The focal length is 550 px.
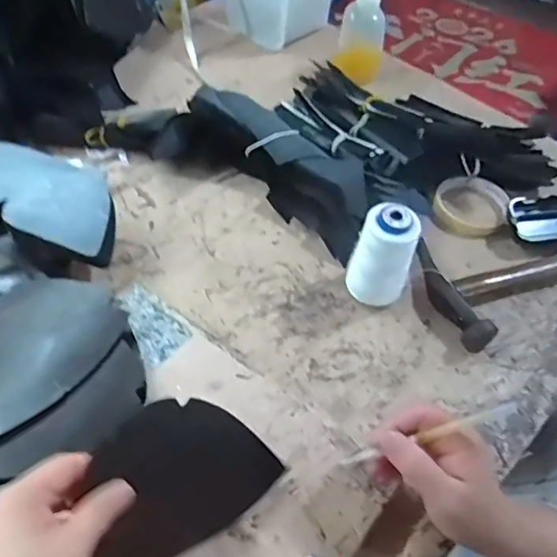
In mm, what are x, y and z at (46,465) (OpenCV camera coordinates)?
(-138, 111, 320)

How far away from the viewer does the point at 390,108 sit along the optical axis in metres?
0.652

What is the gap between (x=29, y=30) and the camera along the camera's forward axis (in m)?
0.622

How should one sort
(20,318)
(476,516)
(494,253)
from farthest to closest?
(494,253)
(20,318)
(476,516)

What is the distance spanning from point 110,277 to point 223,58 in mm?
416

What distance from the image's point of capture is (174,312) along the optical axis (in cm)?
50.9

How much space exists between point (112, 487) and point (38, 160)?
0.360 m

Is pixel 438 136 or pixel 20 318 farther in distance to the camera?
pixel 438 136

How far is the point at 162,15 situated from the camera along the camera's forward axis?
0.844 metres

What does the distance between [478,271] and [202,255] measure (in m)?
0.294

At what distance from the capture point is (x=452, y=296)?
1.726ft

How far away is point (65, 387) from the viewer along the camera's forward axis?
43.5 cm

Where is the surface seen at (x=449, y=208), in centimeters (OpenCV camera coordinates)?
(19.5, -8.0, 62.5)

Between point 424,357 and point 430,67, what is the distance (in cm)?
189.9

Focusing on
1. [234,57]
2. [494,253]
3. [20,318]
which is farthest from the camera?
[234,57]

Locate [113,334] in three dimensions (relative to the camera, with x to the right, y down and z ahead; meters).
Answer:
(-0.146, 0.050, 0.481)

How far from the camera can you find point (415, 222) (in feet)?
1.582

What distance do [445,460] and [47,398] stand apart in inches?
11.91

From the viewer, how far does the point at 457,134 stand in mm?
632

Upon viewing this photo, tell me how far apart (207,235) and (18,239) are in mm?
188

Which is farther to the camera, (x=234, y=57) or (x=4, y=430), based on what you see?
(x=234, y=57)

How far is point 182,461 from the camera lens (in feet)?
1.367

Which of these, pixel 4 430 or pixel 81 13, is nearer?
pixel 4 430
